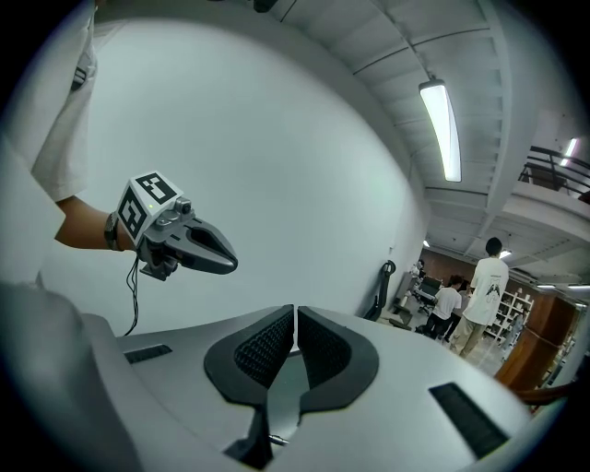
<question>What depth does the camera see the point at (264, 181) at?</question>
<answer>64.7cm</answer>
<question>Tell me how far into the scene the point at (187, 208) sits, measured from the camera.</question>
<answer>18.5cm</answer>
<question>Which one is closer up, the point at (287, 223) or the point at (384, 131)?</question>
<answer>the point at (287, 223)</answer>
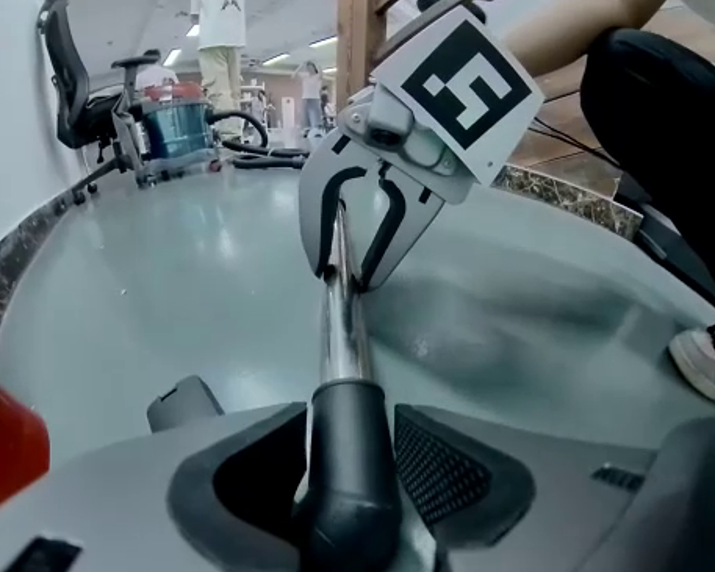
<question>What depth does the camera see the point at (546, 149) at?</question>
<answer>66.3cm</answer>
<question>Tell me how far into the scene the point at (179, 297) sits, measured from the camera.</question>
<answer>23.4cm</answer>
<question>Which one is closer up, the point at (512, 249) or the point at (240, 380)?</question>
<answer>the point at (240, 380)</answer>
